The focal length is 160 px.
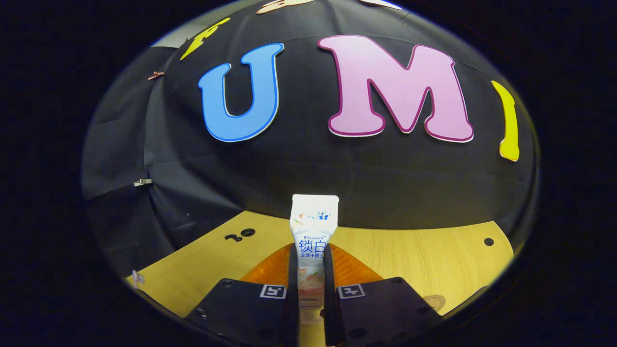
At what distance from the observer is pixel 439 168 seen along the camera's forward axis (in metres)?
0.28

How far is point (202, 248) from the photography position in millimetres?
365

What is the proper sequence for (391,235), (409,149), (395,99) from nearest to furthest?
(395,99) → (409,149) → (391,235)

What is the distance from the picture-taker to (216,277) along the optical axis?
0.26 m

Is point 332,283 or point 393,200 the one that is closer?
point 332,283

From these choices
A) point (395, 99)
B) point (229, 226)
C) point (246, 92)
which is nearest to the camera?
point (395, 99)

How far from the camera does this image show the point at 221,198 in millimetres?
591

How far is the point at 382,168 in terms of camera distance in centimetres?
33.4

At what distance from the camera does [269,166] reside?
43.6 cm

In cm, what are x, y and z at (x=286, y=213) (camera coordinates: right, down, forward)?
(-8.4, 14.8, 54.2)

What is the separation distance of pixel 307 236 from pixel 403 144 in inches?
11.76

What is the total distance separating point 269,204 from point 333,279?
495mm

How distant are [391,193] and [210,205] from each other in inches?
27.65

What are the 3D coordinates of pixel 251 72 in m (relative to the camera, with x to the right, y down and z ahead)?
(-0.149, -0.312, 0.291)

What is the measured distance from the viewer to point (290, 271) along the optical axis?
0.09 meters

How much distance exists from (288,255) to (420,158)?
34.6cm

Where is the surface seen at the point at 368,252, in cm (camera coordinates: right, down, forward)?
(15.5, 22.2, 34.2)

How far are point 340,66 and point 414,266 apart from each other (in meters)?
0.55

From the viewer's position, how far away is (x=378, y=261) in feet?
0.98

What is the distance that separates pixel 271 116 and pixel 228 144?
196 millimetres

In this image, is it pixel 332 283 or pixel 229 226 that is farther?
pixel 229 226

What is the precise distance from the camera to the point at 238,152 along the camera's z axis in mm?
442
